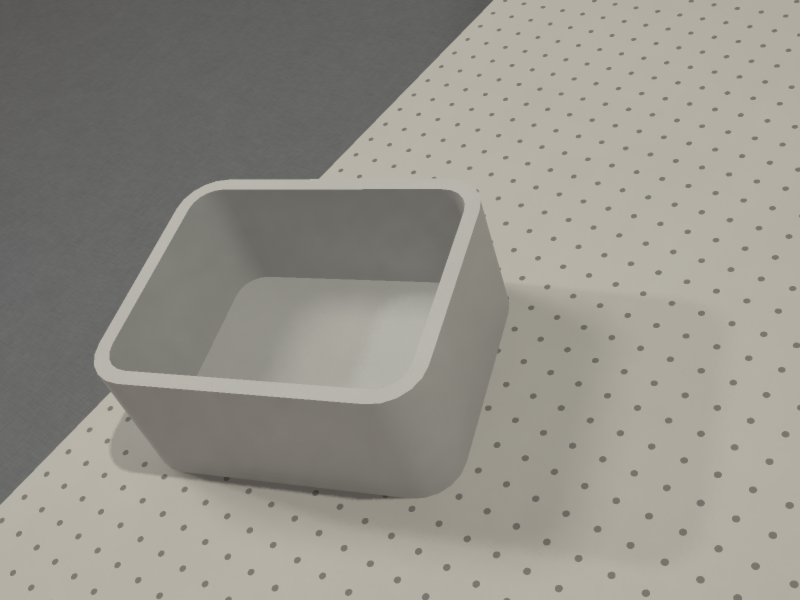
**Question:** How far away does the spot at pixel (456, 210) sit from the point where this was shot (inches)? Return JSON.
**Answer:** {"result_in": 11.9}

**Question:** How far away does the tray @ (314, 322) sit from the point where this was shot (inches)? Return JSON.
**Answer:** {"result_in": 13.1}

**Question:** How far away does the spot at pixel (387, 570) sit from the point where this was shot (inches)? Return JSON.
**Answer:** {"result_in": 10.7}

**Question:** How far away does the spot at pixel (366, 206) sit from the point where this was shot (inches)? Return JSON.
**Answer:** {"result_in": 12.3}

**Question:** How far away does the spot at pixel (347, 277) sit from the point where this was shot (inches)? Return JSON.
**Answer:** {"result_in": 13.5}

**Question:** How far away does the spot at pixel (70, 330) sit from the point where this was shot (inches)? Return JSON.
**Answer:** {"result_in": 59.0}

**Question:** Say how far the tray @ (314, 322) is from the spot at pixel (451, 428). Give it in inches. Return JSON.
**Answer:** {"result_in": 3.0}

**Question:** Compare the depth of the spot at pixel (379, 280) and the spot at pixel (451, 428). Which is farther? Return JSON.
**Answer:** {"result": "spot at pixel (379, 280)"}

